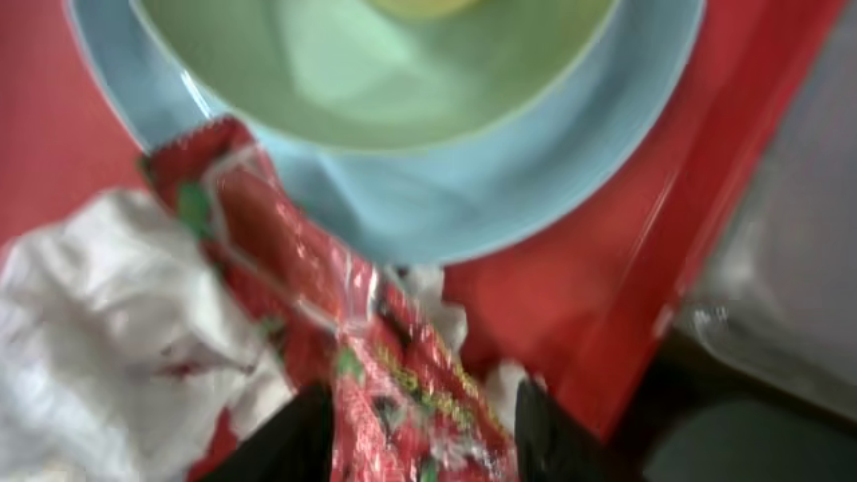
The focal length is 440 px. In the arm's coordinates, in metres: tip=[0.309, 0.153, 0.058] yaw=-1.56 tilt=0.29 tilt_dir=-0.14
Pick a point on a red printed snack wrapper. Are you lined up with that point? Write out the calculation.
Red printed snack wrapper: pixel (421, 434)
Where the gripper would land: (420, 351)
Error right in the picture ≈ 0.000 m
Error up in the picture ≈ -0.024 m
Picture right, in the arm's axes = (cos(yaw), sin(yaw)) = (cos(-1.56), sin(-1.56)) = (0.011, -1.000)
Picture up, in the arm's axes = (-sin(yaw), cos(yaw)) = (1.000, 0.011)
Move = error right × picture right + error up × picture up = 0.000 × (0.011, -1.000) + (-0.024) × (1.000, 0.011) = (-0.024, 0.000) m
New position = tip + move = (0.309, 0.153) + (-0.024, 0.000) = (0.285, 0.153) m
Distance to move = √((-0.024)² + 0.000²) = 0.024 m
Lined up (within 0.02 m)? 0.024 ≥ 0.02, so no
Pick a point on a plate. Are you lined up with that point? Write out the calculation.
Plate: pixel (459, 221)
Where the gripper would land: (420, 351)
Error right in the picture ≈ 0.013 m
Error up in the picture ≈ 0.034 m
Picture right, in the arm's axes = (cos(yaw), sin(yaw)) = (cos(-1.56), sin(-1.56)) = (0.011, -1.000)
Picture up, in the arm's axes = (-sin(yaw), cos(yaw)) = (1.000, 0.011)
Move = error right × picture right + error up × picture up = 0.013 × (0.011, -1.000) + 0.034 × (1.000, 0.011) = (0.034, -0.013) m
New position = tip + move = (0.309, 0.153) + (0.034, -0.013) = (0.343, 0.140) m
Distance to move = √(0.034² + (-0.013)²) = 0.036 m
Lined up (within 0.02 m)? 0.036 ≥ 0.02, so no
